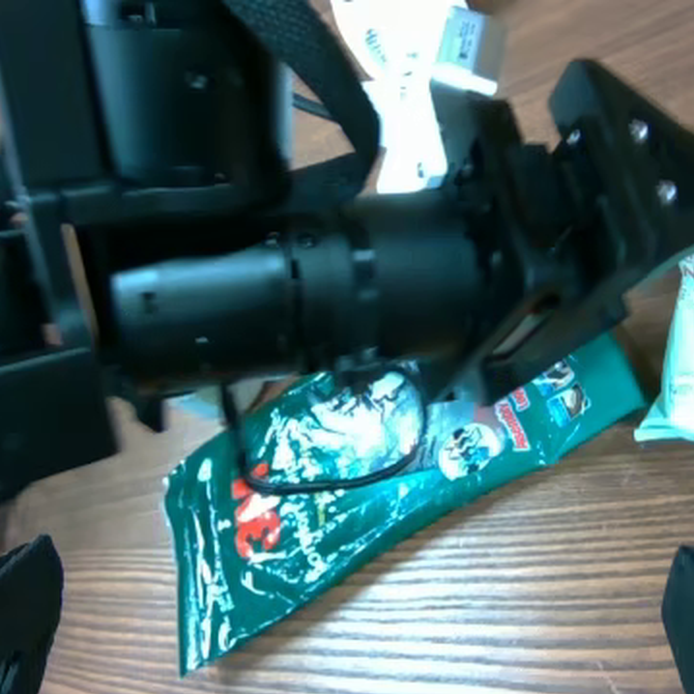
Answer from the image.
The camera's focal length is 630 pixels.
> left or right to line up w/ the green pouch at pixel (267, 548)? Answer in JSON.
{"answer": "left"}
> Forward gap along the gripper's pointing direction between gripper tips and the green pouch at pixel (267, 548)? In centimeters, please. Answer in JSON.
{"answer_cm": 19.9}
